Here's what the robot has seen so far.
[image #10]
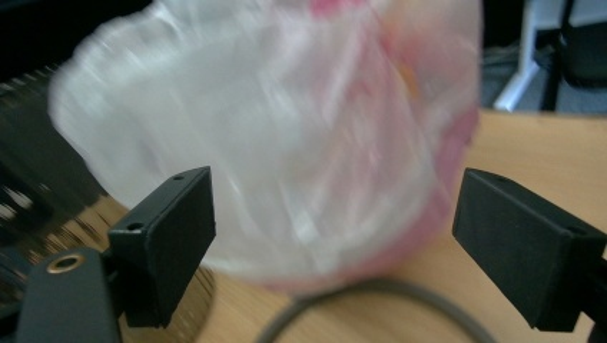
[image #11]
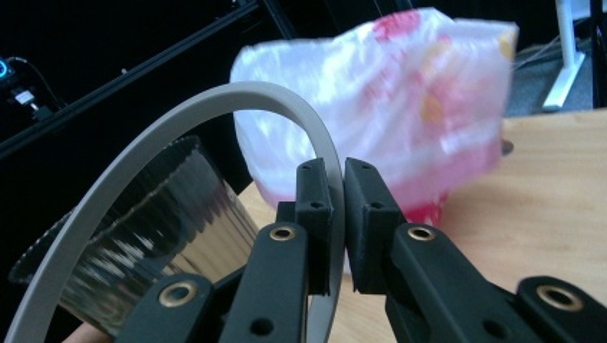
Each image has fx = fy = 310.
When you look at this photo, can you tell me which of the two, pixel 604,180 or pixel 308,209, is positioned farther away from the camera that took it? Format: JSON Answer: {"answer": "pixel 604,180"}
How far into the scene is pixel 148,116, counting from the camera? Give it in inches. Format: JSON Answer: {"answer_in": 48.3}
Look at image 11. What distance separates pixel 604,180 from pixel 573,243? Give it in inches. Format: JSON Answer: {"answer_in": 3.8}
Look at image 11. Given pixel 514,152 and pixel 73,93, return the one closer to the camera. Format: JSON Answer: {"answer": "pixel 514,152"}
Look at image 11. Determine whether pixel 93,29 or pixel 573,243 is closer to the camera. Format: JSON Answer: {"answer": "pixel 573,243"}
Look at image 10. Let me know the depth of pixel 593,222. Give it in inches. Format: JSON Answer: {"answer_in": 11.0}
